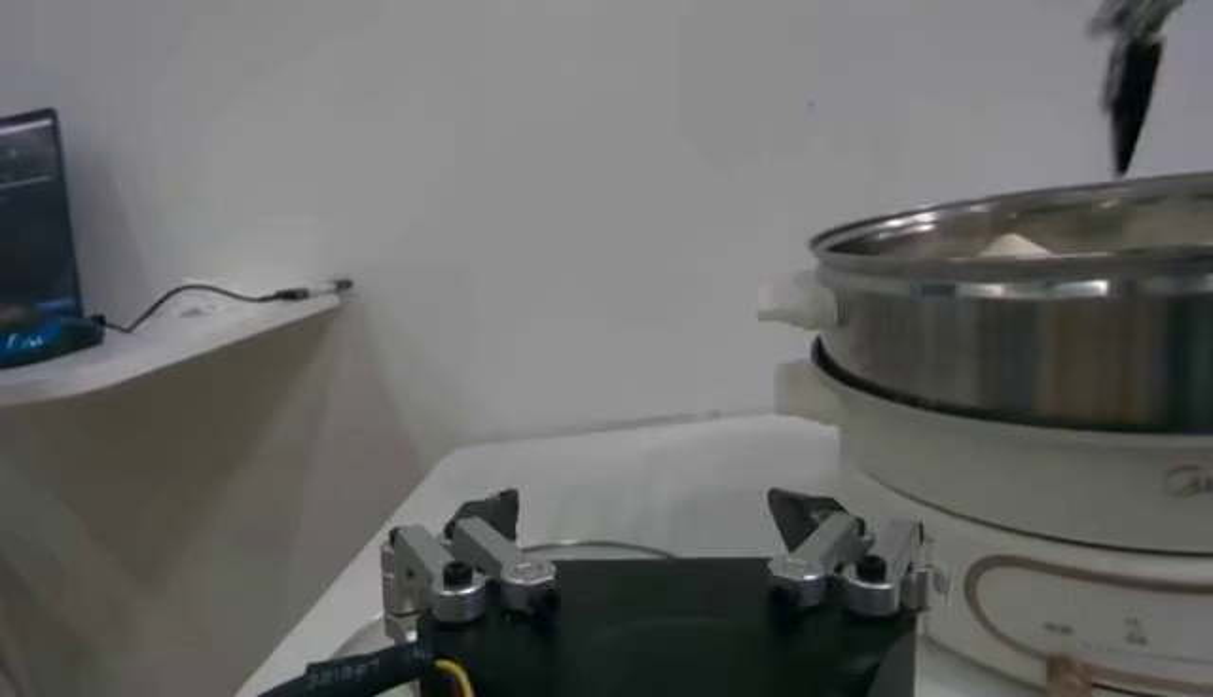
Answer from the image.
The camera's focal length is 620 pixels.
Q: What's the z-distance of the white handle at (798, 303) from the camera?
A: Roughly 35.5 cm
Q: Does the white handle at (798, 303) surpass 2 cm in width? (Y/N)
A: Y
